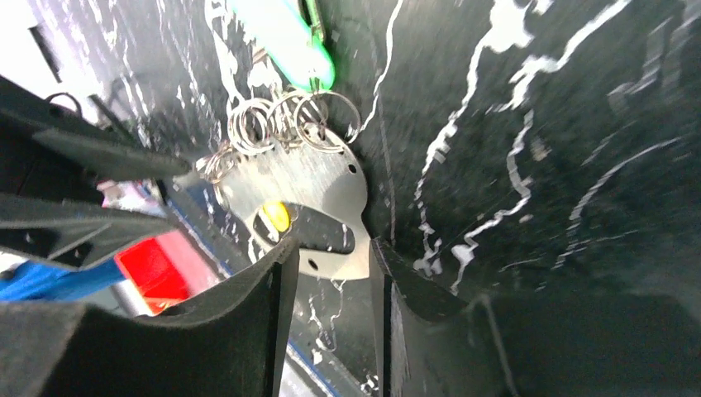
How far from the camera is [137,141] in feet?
1.336

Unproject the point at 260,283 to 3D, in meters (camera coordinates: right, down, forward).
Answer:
(-0.024, 0.021, 0.094)

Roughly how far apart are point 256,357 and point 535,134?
8.4cm

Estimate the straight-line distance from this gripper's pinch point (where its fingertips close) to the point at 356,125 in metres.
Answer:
0.051

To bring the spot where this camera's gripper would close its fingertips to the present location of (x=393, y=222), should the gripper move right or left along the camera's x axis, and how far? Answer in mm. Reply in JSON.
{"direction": "right", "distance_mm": 24}

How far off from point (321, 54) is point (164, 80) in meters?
0.184

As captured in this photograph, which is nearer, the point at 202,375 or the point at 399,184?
the point at 202,375

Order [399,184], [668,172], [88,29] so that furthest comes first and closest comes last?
[88,29]
[399,184]
[668,172]

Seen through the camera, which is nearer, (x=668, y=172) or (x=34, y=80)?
(x=668, y=172)

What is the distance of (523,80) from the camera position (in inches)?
3.16

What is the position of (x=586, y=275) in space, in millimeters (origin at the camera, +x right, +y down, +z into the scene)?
(60, 19, 91)

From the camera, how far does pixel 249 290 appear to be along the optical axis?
0.287 feet

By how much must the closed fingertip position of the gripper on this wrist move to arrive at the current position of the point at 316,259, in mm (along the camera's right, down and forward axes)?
(-12, 14, 51)

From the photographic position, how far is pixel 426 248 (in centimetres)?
13.1

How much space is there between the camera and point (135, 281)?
27.42 inches

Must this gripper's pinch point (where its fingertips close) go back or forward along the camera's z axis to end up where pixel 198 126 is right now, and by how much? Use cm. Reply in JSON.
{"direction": "forward", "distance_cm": 9.3}

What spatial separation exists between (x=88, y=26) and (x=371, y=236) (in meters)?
0.354

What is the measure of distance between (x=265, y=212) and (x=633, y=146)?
0.184 metres

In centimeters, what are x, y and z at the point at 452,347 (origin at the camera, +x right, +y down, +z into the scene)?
(1.4, 1.9, 4.8)

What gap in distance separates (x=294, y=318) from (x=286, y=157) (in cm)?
17.1

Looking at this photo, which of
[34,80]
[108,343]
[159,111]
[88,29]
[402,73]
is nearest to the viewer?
[108,343]

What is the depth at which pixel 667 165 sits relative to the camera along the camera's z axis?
0.069 metres

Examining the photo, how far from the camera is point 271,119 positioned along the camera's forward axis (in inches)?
6.40

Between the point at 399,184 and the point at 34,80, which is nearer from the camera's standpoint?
the point at 399,184

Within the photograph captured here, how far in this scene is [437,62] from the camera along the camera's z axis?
93mm

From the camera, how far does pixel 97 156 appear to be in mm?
230

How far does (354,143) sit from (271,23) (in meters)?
0.049
